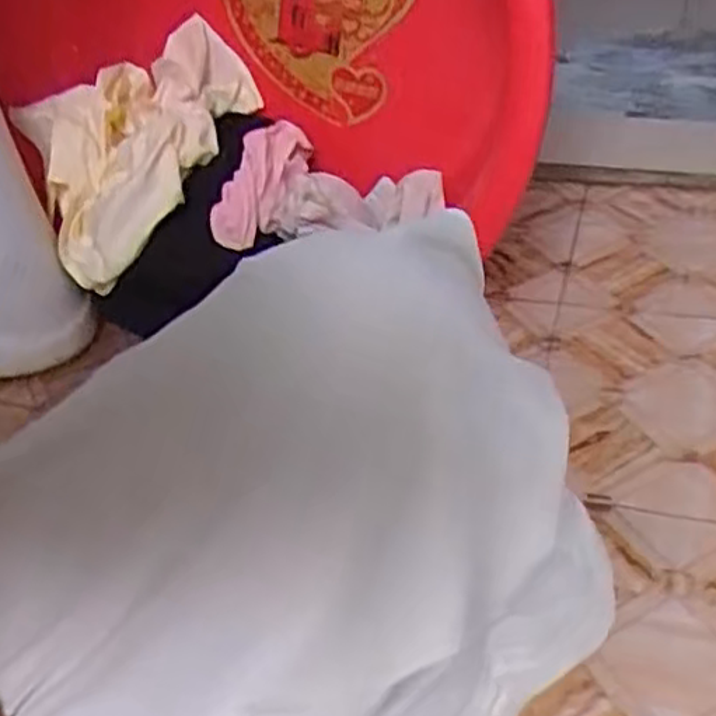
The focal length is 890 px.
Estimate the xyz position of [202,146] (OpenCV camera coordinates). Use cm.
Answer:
(-16.6, -22.6, 95.0)

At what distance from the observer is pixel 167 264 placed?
0.97 meters

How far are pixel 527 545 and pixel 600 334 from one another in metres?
0.73

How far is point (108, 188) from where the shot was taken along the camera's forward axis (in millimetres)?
991

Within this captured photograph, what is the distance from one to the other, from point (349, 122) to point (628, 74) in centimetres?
62.6

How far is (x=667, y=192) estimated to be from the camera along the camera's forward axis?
46.52 inches

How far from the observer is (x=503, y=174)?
1.08 metres

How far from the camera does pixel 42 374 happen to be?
3.317ft

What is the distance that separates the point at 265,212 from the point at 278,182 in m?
0.04

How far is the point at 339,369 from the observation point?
30.7cm

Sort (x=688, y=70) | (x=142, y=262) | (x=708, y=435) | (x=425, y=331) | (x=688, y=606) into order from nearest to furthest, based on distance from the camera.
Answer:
1. (x=425, y=331)
2. (x=688, y=606)
3. (x=708, y=435)
4. (x=142, y=262)
5. (x=688, y=70)

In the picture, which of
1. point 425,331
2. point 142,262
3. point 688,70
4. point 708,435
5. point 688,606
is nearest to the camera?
point 425,331

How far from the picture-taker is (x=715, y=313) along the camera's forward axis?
996 millimetres

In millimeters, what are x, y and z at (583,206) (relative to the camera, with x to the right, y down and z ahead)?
(300, -201, 1171)

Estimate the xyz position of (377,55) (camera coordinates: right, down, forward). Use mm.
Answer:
(22, -341, 993)

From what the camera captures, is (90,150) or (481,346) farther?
(90,150)

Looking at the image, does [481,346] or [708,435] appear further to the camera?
[708,435]

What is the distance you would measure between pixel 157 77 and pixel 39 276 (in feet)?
0.92

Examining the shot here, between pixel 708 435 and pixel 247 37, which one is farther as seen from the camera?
pixel 247 37

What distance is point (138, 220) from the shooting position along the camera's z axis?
3.234ft

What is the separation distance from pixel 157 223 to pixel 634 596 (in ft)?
2.00

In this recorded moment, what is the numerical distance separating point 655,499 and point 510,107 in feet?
1.48

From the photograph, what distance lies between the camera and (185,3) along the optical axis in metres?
1.09
